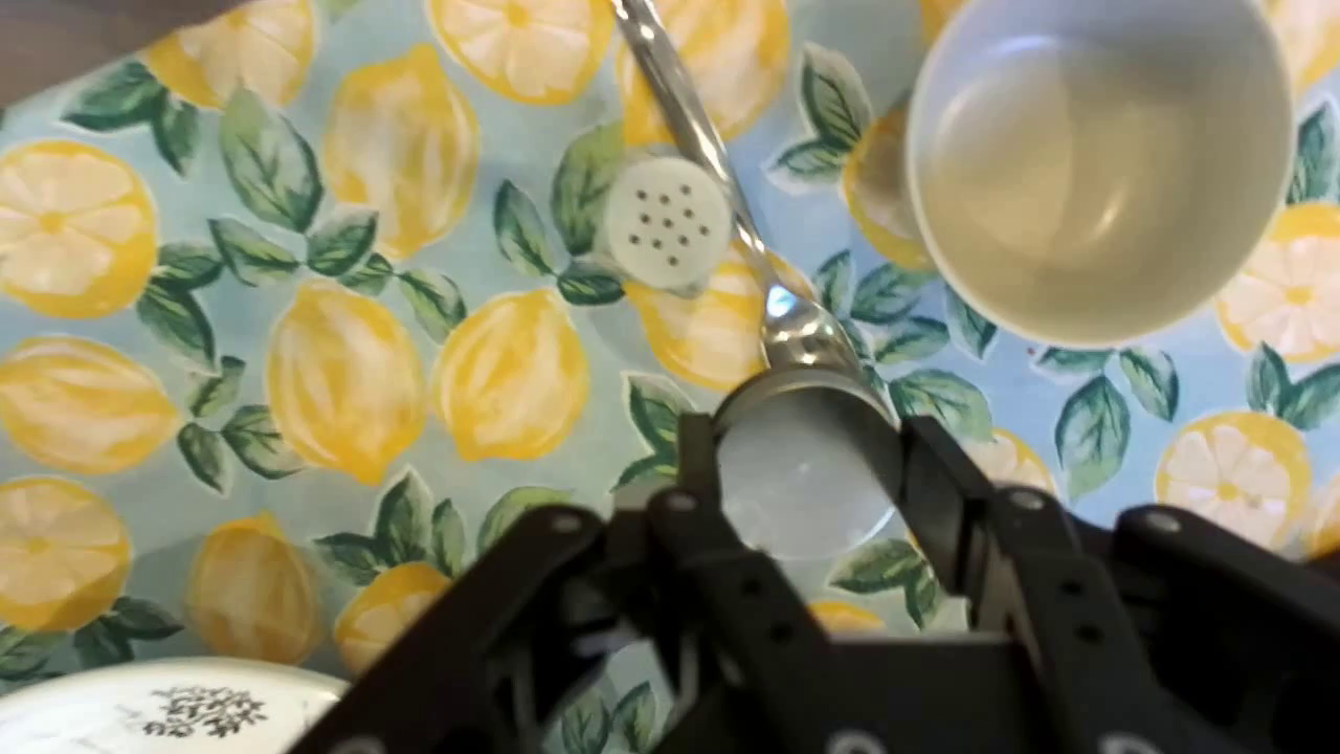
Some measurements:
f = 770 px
Input: Please check if the small round greyish lid at (667, 207)'s width goes beyond 0.02 m.
Output: Yes.
Input: nearer the camera? the spoon or the small round greyish lid at (667, 207)
Output: small round greyish lid
